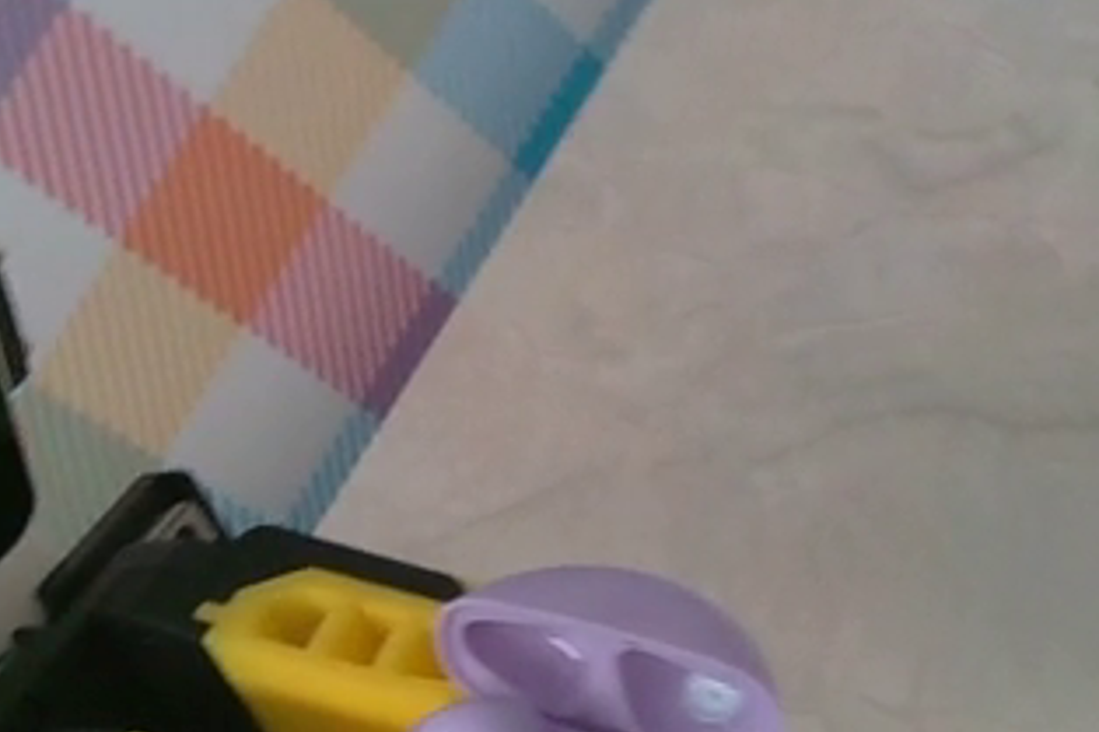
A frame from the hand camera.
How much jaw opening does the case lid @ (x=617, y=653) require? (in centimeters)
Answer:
Maybe 2.1 cm.
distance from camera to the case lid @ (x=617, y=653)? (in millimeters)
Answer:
Close to 169 mm.
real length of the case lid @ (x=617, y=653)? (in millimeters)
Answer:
About 42 mm.
